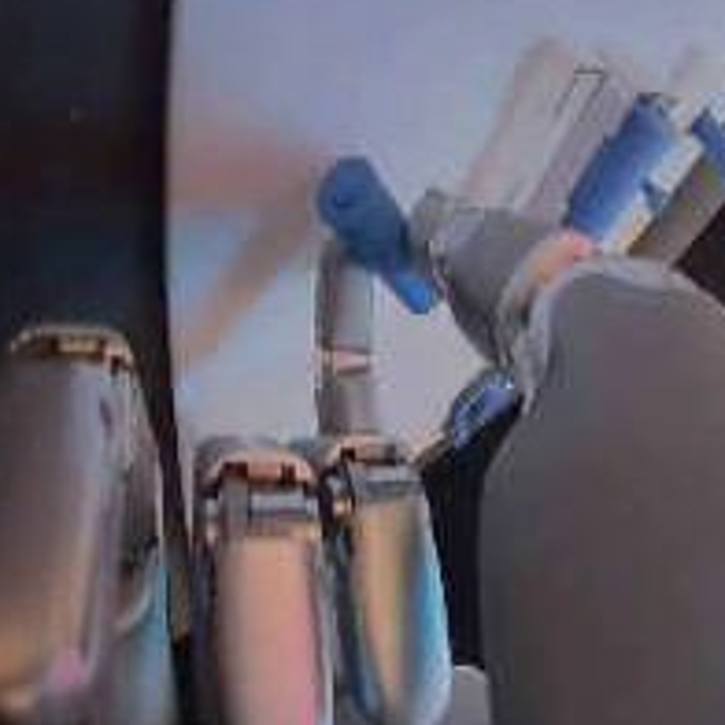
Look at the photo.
Which one is closer to the lens, the spot at pixel 175,434 or the spot at pixel 194,331, in this image? the spot at pixel 194,331
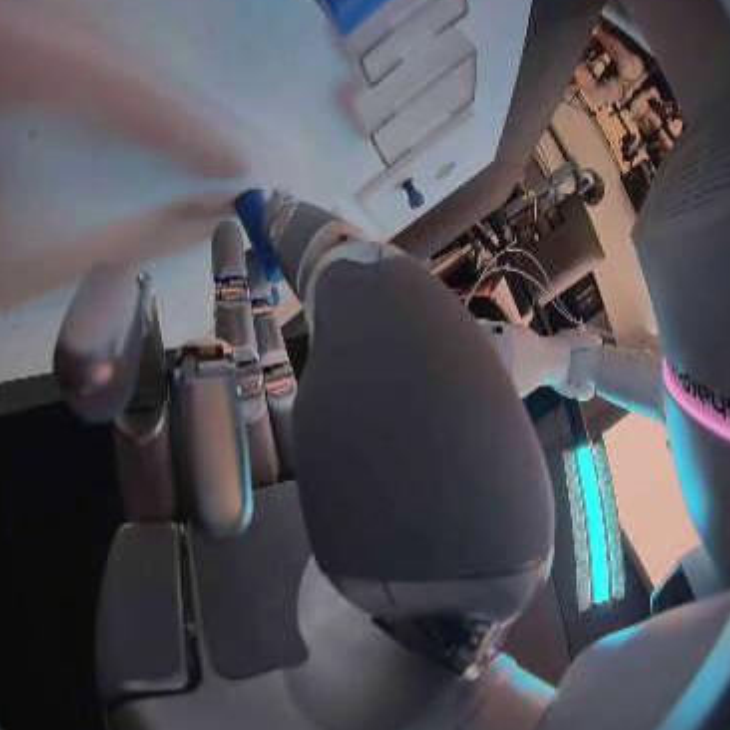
Which one is closer to the lens, the spot at pixel 531,220 or the spot at pixel 393,24, in this image? the spot at pixel 393,24
